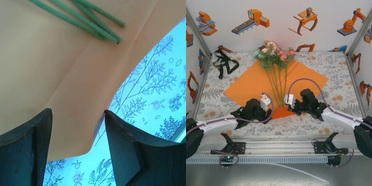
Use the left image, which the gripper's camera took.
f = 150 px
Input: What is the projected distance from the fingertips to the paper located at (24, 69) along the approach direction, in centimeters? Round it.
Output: 5 cm.
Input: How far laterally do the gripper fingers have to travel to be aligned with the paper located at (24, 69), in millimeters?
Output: 61 mm left.
